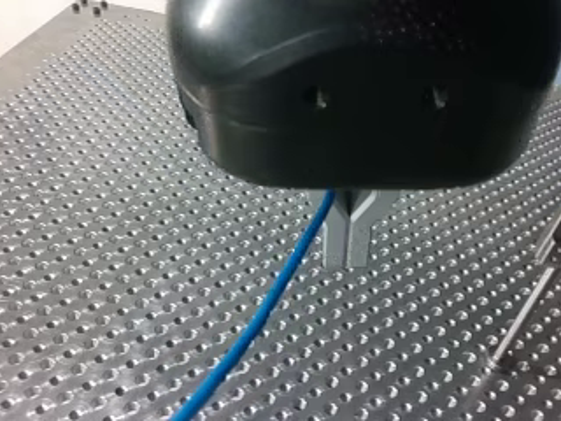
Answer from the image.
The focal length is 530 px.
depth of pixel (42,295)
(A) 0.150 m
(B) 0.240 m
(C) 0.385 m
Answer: (C)
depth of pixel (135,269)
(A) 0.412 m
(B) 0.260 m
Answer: (A)
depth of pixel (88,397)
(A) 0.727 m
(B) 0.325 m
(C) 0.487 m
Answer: (B)
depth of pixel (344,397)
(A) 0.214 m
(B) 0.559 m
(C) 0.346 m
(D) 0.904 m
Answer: (C)
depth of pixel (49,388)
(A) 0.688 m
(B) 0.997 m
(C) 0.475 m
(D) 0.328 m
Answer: (D)
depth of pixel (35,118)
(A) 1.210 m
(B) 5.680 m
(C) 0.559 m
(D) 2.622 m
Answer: (C)
